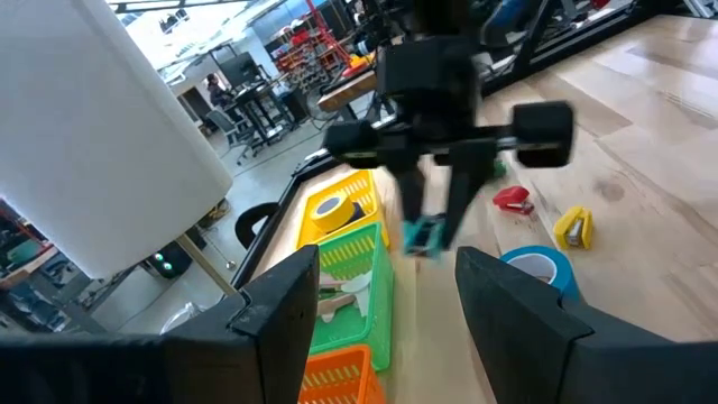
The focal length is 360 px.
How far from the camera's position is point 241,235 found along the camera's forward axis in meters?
0.707

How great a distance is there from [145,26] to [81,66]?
4841mm

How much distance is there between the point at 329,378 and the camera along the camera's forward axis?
27.1 cm

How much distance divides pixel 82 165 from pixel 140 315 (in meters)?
3.279

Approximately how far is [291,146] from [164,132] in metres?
4.131

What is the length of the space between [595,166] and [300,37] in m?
4.185

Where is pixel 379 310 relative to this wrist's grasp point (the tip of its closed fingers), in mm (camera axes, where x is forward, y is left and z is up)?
(193, -5, -68)

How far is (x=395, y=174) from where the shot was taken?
286 millimetres

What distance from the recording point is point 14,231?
239.1 cm

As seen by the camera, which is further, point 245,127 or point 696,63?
point 245,127

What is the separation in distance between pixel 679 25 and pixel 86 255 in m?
0.818

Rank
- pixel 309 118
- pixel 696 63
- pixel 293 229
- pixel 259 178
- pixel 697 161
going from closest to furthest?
1. pixel 697 161
2. pixel 696 63
3. pixel 293 229
4. pixel 259 178
5. pixel 309 118

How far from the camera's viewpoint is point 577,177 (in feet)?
1.233

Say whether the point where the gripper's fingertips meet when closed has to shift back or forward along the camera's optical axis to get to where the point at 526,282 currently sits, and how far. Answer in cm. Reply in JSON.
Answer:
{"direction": "back", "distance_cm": 3.1}

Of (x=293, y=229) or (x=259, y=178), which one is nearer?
(x=293, y=229)

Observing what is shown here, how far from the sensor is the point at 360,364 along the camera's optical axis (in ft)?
0.848

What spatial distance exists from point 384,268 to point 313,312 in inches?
10.38

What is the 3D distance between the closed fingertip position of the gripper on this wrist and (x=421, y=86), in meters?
0.159

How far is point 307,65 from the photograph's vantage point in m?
4.149

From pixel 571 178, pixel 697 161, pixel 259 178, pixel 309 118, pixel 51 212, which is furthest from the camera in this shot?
pixel 309 118

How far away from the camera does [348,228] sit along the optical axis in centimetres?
42.2

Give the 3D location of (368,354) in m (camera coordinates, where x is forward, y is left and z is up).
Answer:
(0.248, -0.005, -0.101)

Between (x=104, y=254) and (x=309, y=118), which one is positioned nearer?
(x=104, y=254)

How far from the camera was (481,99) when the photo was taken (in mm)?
702

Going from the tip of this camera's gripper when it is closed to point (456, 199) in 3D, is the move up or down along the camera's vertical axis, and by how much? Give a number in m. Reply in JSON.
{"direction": "up", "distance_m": 0.024}

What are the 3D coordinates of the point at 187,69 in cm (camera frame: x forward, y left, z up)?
(425.0, 205.0, 160.9)

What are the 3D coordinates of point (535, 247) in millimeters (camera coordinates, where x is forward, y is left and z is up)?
(291, -140, -34)
